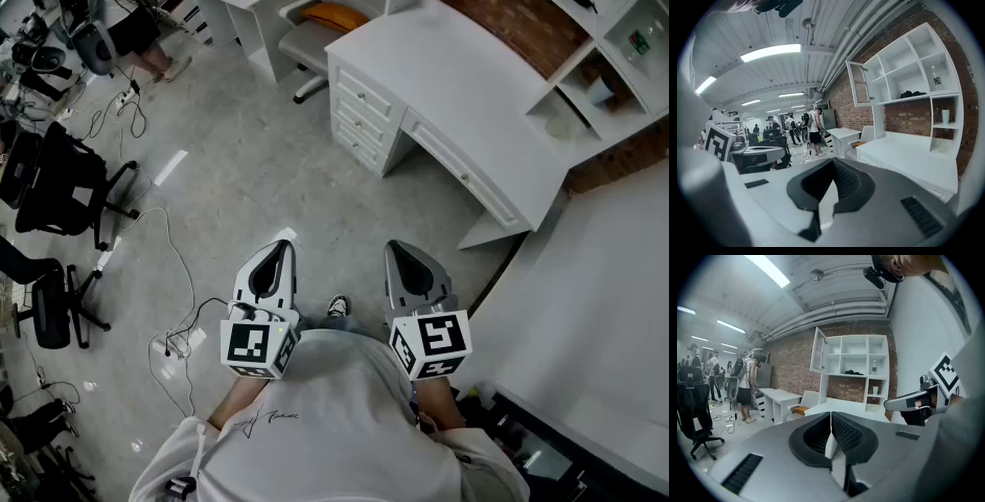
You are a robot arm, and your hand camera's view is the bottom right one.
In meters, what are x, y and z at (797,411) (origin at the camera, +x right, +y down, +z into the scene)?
(-0.641, 0.690, 1.278)

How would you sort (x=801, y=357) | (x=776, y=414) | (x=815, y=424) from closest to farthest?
(x=815, y=424), (x=776, y=414), (x=801, y=357)

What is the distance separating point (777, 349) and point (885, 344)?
9.932ft

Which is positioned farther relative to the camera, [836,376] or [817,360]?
[836,376]

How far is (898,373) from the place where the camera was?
3.404ft

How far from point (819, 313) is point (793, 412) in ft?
7.032

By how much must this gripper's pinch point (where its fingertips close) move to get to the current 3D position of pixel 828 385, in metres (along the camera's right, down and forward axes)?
(-0.054, 0.127, 1.334)

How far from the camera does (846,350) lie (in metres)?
1.303

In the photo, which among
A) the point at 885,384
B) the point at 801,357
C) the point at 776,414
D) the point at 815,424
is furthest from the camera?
the point at 801,357

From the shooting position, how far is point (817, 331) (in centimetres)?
93.4

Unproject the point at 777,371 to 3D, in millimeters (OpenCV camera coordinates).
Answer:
(-1692, -143, 2030)

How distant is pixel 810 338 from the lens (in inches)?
67.28

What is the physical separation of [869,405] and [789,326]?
271.8cm

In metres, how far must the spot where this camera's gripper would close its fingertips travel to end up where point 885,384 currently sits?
1.084

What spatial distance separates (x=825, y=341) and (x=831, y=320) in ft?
2.524

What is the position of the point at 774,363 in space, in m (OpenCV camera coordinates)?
(-1.954, -0.424, 2.145)

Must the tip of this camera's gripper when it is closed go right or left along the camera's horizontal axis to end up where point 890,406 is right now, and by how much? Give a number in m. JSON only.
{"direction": "right", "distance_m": 0.128}

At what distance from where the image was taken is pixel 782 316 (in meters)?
1.600

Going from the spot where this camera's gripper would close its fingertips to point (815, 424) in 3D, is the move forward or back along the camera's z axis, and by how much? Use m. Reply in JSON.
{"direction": "back", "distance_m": 0.039}

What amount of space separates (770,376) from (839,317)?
268.4 cm

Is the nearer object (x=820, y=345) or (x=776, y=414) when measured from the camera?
(x=820, y=345)

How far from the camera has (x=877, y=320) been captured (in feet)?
4.003

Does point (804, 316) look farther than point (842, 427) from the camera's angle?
Yes

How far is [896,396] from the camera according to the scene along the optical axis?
100.5cm

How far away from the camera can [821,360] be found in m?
1.113

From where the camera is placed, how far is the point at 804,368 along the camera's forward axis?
5.525 ft

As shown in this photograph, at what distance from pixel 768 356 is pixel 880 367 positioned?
355.6 cm
